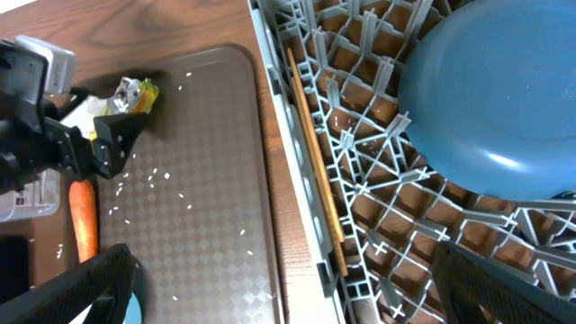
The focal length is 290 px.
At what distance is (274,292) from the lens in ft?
1.15

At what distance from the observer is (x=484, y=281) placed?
0.07 meters

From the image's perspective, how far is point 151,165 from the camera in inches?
15.96

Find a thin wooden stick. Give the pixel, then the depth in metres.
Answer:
[314,154], 0.341 metres

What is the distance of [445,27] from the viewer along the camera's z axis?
0.879 feet

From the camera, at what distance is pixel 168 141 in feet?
1.33

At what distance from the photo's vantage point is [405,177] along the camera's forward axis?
12.67 inches

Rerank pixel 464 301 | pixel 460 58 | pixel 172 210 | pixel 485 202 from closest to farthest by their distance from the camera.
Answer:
1. pixel 464 301
2. pixel 460 58
3. pixel 485 202
4. pixel 172 210

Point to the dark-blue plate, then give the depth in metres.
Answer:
(504,99), 0.236 metres

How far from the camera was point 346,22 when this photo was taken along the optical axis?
1.179 feet

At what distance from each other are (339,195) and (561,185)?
0.19 m

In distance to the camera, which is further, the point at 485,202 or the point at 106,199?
the point at 106,199

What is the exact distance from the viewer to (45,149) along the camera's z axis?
27.4 cm

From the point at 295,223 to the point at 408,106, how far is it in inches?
7.26

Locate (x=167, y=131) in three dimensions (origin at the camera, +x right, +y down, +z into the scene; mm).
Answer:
(-164, -40, 406)

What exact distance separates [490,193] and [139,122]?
37.5cm

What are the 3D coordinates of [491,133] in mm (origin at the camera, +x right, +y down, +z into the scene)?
(168, -22, 236)

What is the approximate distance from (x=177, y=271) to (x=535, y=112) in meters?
0.41

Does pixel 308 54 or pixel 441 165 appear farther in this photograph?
pixel 308 54
